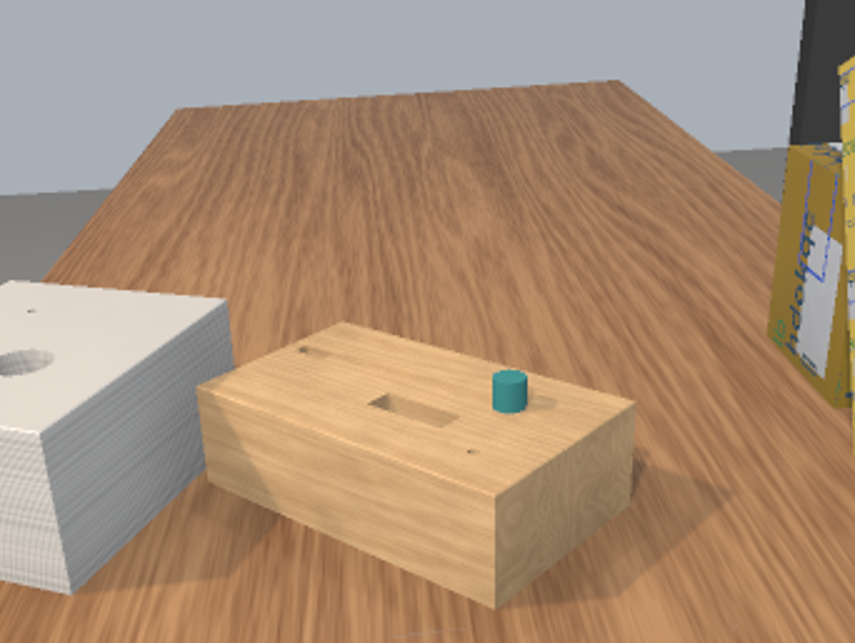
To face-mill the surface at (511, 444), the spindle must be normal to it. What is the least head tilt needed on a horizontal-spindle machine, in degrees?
90

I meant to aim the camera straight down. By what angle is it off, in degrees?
69

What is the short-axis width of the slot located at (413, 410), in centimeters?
1.2

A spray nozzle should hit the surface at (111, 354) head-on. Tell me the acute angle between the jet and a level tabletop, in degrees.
90

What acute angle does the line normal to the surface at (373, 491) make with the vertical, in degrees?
90

